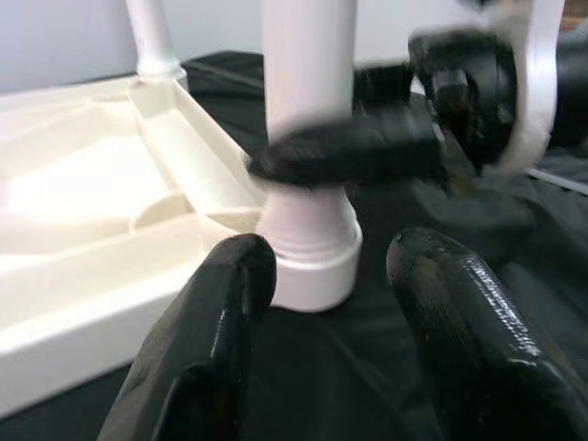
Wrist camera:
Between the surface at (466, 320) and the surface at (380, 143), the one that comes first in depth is the surface at (466, 320).
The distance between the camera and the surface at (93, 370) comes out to 158 mm.
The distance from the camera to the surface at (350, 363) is 160 mm.
